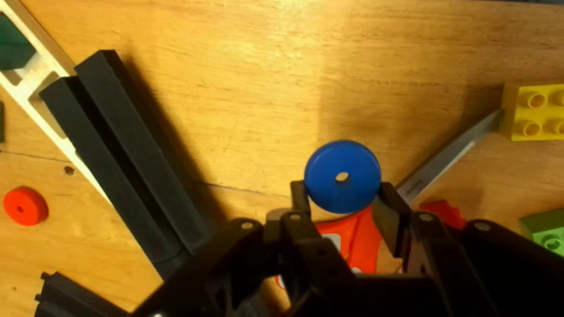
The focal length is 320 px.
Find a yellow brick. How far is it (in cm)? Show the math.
Location: (533, 99)
Edge pixels: (531, 82), (531, 140)
Size in the image = 140 − 82 = 58 px
Real size ≈ 3.2 cm
Depth = focal length × real size ÷ size in the image = 320 × 3.2 ÷ 58 = 17.7 cm
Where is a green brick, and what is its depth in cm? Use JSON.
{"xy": [543, 225], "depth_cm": 21.1}
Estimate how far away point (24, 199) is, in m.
0.296
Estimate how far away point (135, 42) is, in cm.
23.3
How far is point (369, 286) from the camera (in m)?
0.088
